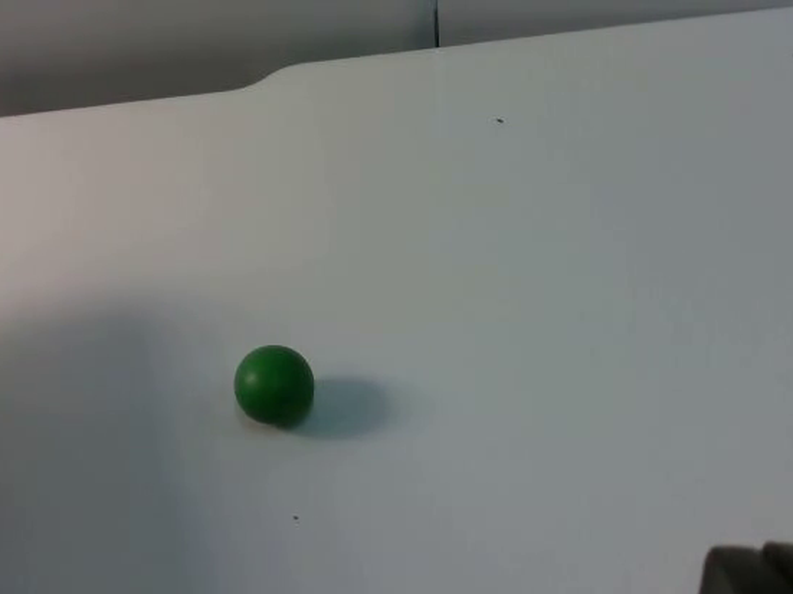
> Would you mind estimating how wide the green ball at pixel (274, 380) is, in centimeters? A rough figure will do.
Approximately 4cm
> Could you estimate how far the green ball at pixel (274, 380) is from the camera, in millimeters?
Approximately 453mm
